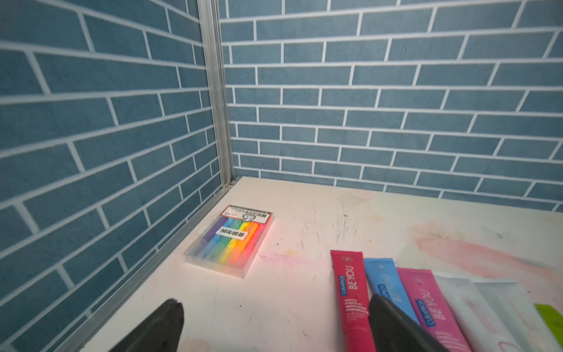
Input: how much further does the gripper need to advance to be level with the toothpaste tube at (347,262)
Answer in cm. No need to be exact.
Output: 14 cm
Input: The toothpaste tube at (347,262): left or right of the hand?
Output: right
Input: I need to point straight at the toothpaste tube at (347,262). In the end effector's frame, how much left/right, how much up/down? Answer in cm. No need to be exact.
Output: 10 cm to the right, then 13 cm down
